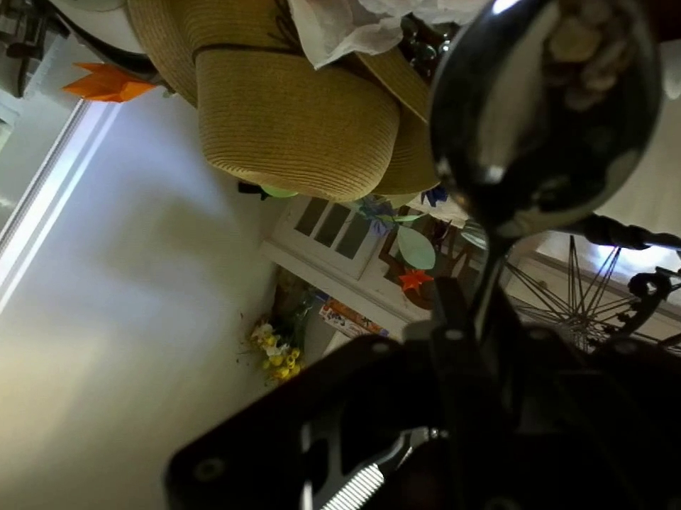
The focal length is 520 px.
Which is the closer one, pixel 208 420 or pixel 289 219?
pixel 289 219

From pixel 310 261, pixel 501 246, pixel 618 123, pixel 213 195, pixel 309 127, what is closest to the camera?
pixel 618 123

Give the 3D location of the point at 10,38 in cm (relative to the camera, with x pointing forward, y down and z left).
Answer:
(271.8, -108.9, 164.9)

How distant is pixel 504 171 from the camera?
0.439 ft

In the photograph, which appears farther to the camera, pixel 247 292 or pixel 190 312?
pixel 247 292

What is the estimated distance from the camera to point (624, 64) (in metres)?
0.12

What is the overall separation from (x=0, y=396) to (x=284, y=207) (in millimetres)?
1217

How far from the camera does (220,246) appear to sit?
2.13m

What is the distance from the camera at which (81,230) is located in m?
1.67

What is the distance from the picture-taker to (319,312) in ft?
7.67

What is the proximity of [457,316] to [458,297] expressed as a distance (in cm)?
1.2

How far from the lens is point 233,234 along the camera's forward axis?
2.15m

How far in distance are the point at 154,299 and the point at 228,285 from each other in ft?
1.11

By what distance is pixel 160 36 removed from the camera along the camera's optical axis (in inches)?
19.42

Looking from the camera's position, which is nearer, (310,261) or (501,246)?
(501,246)

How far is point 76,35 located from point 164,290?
1.60 m

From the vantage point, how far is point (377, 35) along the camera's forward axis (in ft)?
1.16

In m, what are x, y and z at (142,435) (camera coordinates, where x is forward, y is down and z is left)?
(2.246, 0.766, 0.833)

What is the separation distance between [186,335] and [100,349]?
358 millimetres

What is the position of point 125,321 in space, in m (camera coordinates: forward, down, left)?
(1.934, 0.241, 0.777)

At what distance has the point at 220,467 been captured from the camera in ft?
0.28

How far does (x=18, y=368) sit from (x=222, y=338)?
2.678 ft

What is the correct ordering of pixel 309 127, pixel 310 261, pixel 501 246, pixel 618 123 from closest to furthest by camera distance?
pixel 618 123
pixel 501 246
pixel 309 127
pixel 310 261
